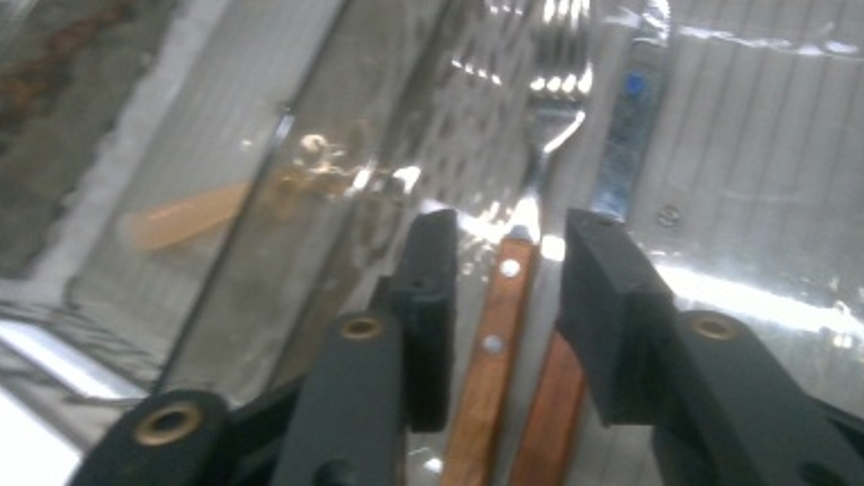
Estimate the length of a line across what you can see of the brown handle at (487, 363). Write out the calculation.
Physical size ≈ 1.5 cm
Edges: (470, 360), (512, 369)
Size in the image = sqrt((512 - 470)^2 + (369 - 360)^2) = 43 px
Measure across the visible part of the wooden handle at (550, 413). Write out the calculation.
Physical size ≈ 1.5 cm
Edges: (532, 408), (577, 421)
Size in the image = sqrt((577 - 532)^2 + (421 - 408)^2) = 47 px
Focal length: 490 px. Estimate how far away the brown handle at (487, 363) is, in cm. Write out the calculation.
Distance from the camera = focal length * physical size / size in the image = 490 * 1.5 / 43 = 17.1 cm
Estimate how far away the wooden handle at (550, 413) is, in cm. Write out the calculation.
Distance from the camera = focal length * physical size / size in the image = 490 * 1.5 / 47 = 15.6 cm
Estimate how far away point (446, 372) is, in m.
0.079
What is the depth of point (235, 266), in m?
0.136
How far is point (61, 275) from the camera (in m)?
0.249
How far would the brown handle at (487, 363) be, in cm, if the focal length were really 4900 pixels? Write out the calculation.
Distance from the camera = focal length * physical size / size in the image = 4900 * 1.5 / 43 = 170.9 cm
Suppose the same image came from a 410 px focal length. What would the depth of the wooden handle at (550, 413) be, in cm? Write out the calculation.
Distance from the camera = focal length * physical size / size in the image = 410 * 1.5 / 47 = 13.1 cm
